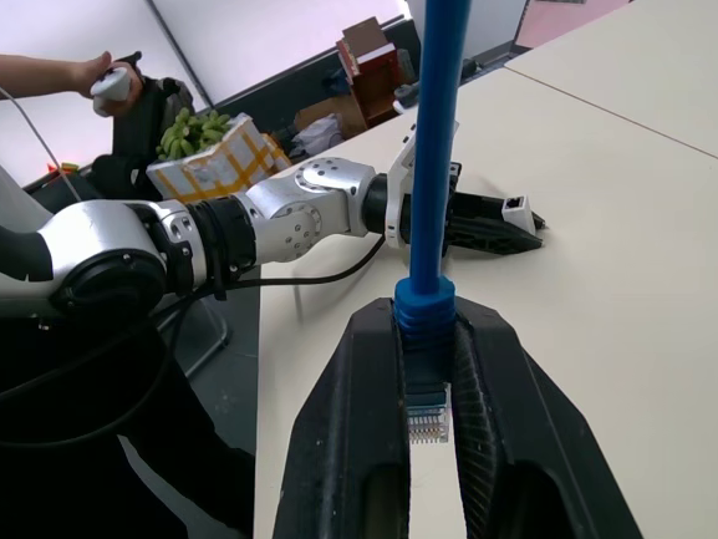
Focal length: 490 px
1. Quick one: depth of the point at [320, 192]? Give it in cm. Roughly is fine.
39 centimeters
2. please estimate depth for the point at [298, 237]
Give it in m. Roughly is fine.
0.38 meters
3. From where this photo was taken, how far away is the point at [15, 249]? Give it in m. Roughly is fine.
0.28 meters
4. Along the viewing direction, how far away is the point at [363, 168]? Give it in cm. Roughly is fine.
40 centimeters
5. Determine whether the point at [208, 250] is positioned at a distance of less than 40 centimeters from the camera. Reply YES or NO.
YES
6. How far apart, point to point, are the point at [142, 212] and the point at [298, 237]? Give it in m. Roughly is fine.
0.11 meters
